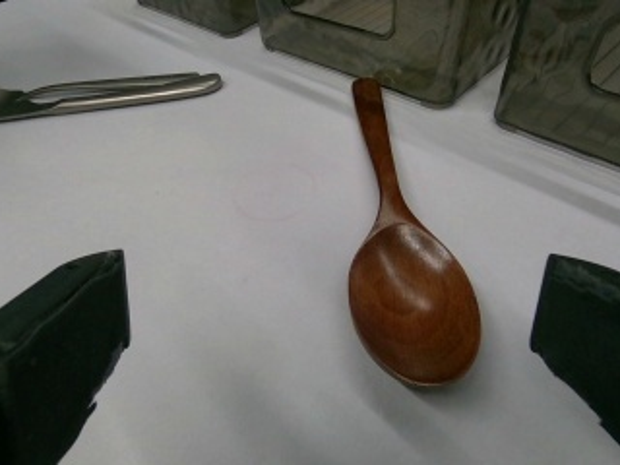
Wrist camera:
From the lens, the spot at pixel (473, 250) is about 17 cm away.
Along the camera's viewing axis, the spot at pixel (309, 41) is 26 cm out.
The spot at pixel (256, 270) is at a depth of 17 cm.
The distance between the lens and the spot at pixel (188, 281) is 17 cm.
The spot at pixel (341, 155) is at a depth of 21 cm.
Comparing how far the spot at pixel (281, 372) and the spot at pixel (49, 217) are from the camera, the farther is the spot at pixel (49, 217).
